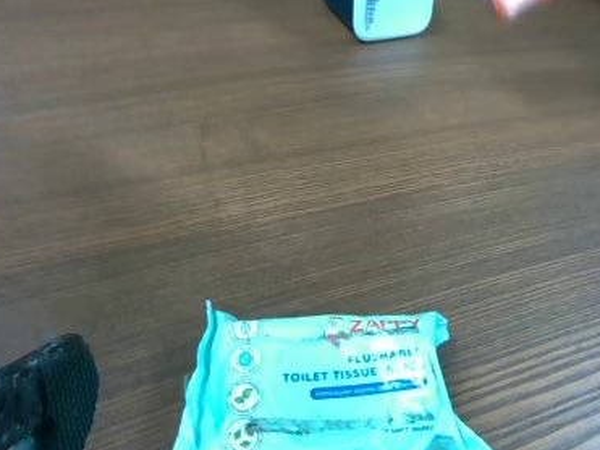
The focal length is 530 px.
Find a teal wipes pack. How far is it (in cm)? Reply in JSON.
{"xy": [319, 387], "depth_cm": 22.0}
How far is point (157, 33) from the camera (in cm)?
46.4
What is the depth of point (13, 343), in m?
0.244
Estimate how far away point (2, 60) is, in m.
0.405
